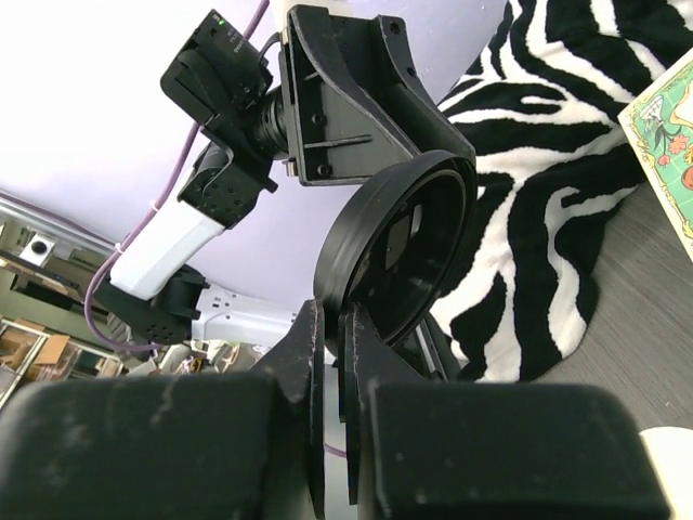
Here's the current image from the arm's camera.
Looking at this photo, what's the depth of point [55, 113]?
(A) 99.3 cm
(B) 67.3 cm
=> (B)
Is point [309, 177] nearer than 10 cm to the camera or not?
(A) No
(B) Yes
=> (A)
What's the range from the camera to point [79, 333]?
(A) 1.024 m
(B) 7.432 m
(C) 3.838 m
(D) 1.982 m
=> (C)
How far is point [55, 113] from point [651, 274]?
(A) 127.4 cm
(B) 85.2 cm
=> (B)
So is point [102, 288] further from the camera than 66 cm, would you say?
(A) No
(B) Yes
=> (A)
